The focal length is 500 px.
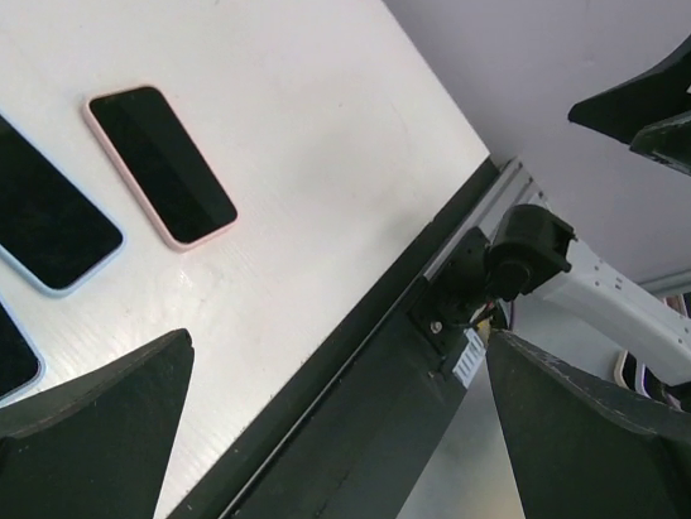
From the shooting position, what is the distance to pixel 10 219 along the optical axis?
0.35m

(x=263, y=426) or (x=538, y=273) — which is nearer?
(x=263, y=426)

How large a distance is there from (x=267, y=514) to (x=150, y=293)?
0.661 feet

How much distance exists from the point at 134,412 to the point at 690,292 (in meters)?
0.91

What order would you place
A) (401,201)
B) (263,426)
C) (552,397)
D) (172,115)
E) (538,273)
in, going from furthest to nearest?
1. (401,201)
2. (538,273)
3. (172,115)
4. (263,426)
5. (552,397)

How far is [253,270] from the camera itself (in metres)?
0.46

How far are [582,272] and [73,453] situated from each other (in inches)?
19.97

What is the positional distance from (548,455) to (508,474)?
52.1 cm

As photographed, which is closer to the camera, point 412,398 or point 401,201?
point 412,398

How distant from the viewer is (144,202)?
1.372ft

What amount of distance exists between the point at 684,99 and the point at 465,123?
1.283ft

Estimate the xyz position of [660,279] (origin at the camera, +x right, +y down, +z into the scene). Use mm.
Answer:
(506, 33, 791)

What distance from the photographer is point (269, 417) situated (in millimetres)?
422

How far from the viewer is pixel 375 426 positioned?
1.561 feet

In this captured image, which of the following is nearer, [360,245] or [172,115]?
[172,115]

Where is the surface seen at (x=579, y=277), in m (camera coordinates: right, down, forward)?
(0.235, 0.018, 0.497)

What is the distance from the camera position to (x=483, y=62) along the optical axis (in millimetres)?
771

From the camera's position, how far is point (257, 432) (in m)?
0.41

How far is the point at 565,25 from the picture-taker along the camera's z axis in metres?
0.69

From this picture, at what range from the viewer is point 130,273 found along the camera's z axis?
0.40 m

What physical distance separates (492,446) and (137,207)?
45.2cm

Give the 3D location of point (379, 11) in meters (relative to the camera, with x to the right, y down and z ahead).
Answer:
(0.049, -0.354, 0.724)

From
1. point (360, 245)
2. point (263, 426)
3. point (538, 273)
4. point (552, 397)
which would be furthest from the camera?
point (360, 245)
